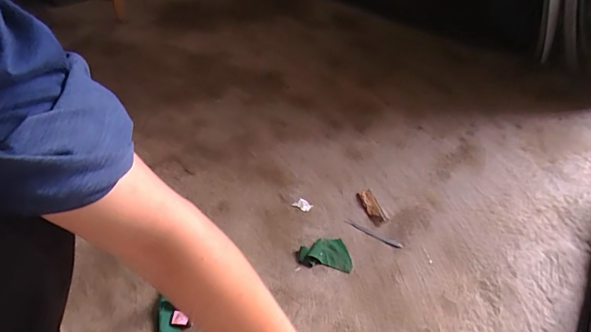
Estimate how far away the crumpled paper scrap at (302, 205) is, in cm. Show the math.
Edge pixels: (293, 202), (309, 210)
Physical size ≈ 3.5 cm
Size in the image = √((309 − 293)² + (210 − 202)²) = 18 px
Focal length ≈ 370 px
Depth = focal length × physical size / size in the image = 370 × 3.5 / 18 = 71.9 cm
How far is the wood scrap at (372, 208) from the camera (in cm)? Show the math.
Edge pixels: (361, 190), (383, 222)
Physical size ≈ 7.6 cm
Size in the image = √((383 − 361)² + (222 − 190)²) = 39 px
Depth = focal length × physical size / size in the image = 370 × 7.6 / 39 = 72.1 cm
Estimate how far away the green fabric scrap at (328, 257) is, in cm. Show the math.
Edge pixels: (296, 253), (352, 263)
Physical size ≈ 9.7 cm
Size in the image = √((352 − 296)² + (263 − 253)²) = 57 px
Depth = focal length × physical size / size in the image = 370 × 9.7 / 57 = 63.0 cm
